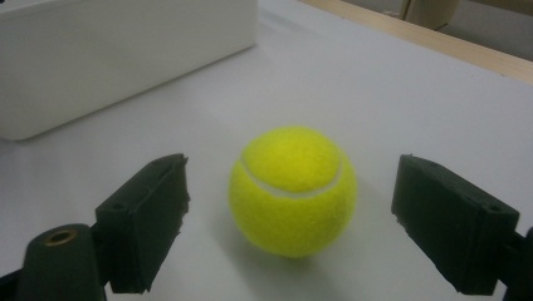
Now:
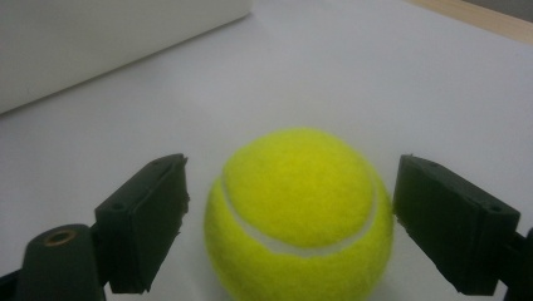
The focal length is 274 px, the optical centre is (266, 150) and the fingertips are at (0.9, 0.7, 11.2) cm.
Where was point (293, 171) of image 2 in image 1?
[287, 148]
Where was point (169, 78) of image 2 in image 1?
[189, 96]
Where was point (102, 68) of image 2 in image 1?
[135, 89]
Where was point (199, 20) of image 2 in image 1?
[214, 50]
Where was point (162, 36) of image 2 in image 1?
[184, 64]
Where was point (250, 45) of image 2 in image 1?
[256, 70]
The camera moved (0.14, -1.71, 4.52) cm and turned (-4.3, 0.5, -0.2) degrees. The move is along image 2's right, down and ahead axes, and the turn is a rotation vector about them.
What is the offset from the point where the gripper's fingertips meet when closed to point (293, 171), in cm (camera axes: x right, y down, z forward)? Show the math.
In image 1: (287, 148)
Lens distortion: small
Without the rotation = (287, 148) rotated by (4.3, -0.5, 0.2) degrees = (285, 127)
Shift in y = 127 - 171 = -44 px
Pixels from centre = 127 - 150 = -23 px
Depth = (focal length * move down - pixels from centre * move ahead) / shift = (274 * (-1.71) - (-23) * 4.52) / (-44) = (-468.54 - (-103.96)) / (-44) = -364.58 / (-44) = 8.3 cm
Right of the camera = (x - centre x) * depth / focal length = (293 - 266) * 8.3 / 274 = 0.8 cm
Down from the camera = (y - centre y) * depth / focal length = (171 - 150) * 8.3 / 274 = 0.6 cm
Offset = (right, down, depth) - fingertips = (0.8, 0.6, 8.3) - (0.9, 0.7, 11.2) = (-0.1, -0.1, -2.9) cm
Between the fingers? maybe
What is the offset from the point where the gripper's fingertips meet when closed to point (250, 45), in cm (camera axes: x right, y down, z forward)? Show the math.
In image 1: (256, 70)
Lens distortion: small
Without the rotation = (256, 70) rotated by (4.3, -0.5, 0.2) degrees = (254, 47)
Shift in x = 254 - 250 = 4 px, too small to triangulate
Estimated depth ~ 23.8 cm
Right of the camera = (x - centre x) * depth / focal length = (250 - 266) * 23.8 / 274 = -1.4 cm
Down from the camera = (y - centre y) * depth / focal length = (45 - 150) * 23.8 / 274 = -9.1 cm
Offset = (right, down, depth) - fingertips = (-1.4, -9.1, 23.8) - (0.9, 0.7, 11.2) = (-2.3, -9.8, 12.6) cm
Between the fingers? no
